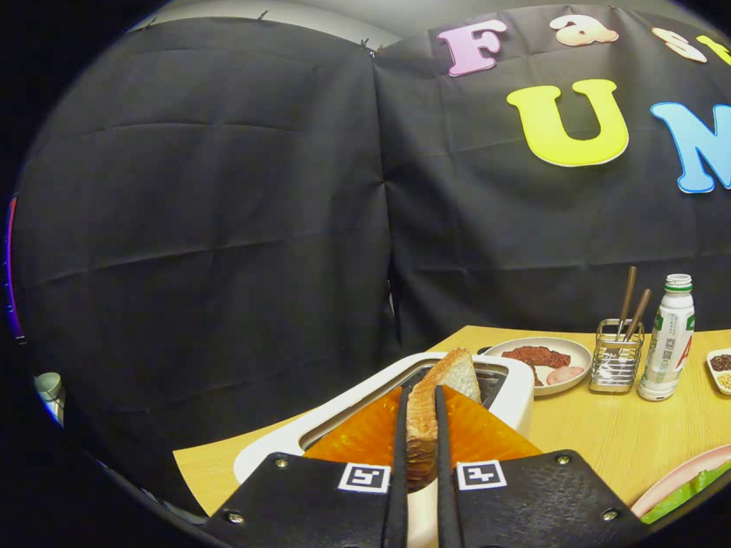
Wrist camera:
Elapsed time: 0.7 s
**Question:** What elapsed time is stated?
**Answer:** The stated elapsed time is 0.7 s.

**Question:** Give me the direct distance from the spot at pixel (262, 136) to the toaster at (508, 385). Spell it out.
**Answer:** seventy-two centimetres

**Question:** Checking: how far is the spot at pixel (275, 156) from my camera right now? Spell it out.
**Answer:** sixty centimetres

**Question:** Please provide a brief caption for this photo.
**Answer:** Robot gripper holding bread at a toaster

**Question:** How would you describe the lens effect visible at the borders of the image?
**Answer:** Wide-angle distortion with dark, rounded corners

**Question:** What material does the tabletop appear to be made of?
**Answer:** The tabletop appears to be made of light-coloured wood.

